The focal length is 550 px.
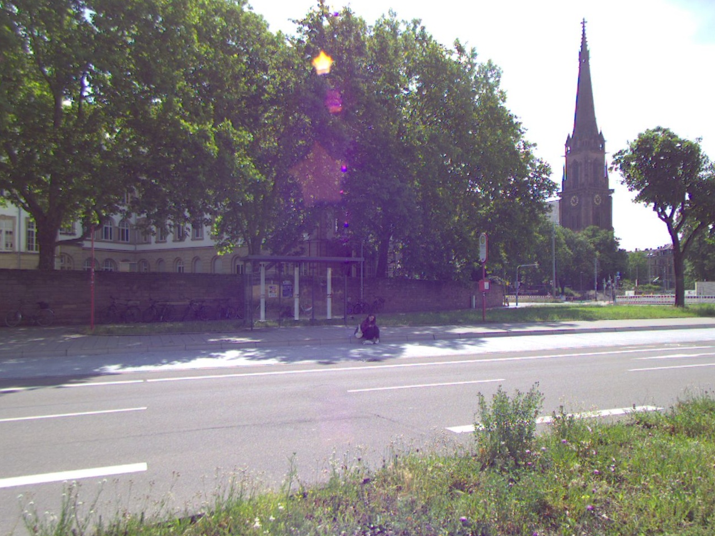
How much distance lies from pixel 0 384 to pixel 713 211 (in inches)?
1393

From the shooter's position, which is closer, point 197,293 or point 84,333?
point 84,333

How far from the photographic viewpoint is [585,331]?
64.4ft

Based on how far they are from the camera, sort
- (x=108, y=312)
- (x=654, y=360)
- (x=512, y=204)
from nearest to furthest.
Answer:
(x=654, y=360) < (x=108, y=312) < (x=512, y=204)

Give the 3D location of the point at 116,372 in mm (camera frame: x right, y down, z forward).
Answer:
(-5029, 2091, 11298)

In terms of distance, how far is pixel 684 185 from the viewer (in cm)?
3420

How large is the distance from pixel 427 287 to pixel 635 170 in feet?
52.9

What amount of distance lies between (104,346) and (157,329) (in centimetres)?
320

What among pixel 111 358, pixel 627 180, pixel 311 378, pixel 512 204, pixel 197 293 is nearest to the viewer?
pixel 311 378

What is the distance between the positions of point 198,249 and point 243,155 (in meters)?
40.4

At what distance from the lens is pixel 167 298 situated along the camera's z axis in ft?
84.5

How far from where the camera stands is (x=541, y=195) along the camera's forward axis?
153 ft

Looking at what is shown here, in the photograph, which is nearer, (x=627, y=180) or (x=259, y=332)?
(x=259, y=332)

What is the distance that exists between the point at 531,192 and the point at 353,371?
130 feet

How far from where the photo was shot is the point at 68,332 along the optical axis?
55.8 feet

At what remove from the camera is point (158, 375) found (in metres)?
10.5

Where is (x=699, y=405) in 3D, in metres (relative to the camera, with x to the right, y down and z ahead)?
(3.88, 1.49, 6.25)

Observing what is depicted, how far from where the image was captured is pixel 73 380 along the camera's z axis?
32.8 feet

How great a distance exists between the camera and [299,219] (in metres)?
31.6

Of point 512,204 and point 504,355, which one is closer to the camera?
point 504,355

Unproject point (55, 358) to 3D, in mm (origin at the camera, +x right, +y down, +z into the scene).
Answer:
(-7341, 2115, 13152)

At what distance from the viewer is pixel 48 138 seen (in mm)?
19793

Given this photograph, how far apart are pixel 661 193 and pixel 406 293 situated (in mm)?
17365
